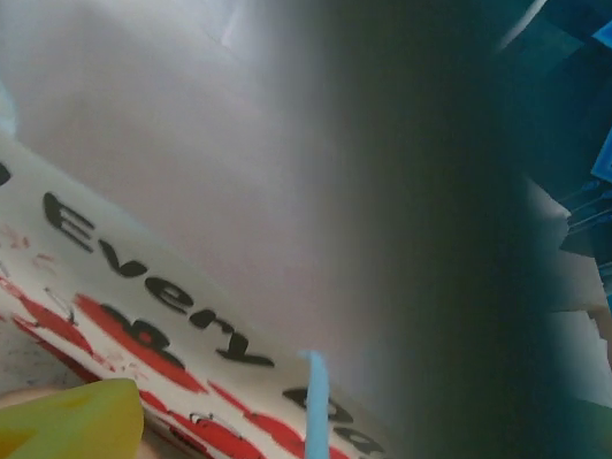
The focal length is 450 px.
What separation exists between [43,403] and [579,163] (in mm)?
502

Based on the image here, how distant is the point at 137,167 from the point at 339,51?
18.0cm

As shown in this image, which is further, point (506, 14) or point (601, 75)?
point (601, 75)

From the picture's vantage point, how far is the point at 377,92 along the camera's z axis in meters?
0.36

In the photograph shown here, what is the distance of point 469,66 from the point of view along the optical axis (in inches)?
13.20

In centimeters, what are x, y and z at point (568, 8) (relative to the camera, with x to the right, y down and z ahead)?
(17.2, -14.4, 29.3)

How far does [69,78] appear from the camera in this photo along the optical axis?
33.3 cm

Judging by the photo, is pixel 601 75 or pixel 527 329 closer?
pixel 601 75

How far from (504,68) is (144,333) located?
32.0cm

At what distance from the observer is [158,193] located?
0.36 m

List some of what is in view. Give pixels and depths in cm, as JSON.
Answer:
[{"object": "white paper bag", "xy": [155, 206], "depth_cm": 35.5}]

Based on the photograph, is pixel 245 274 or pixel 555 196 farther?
pixel 555 196

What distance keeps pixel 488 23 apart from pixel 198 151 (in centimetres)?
23.4

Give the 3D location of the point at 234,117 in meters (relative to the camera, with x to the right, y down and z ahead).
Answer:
(-0.059, -0.092, 0.371)

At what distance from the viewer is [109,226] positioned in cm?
9.4

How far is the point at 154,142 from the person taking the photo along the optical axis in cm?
36.0

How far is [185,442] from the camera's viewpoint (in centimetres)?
25.2

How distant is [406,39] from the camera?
0.32 metres
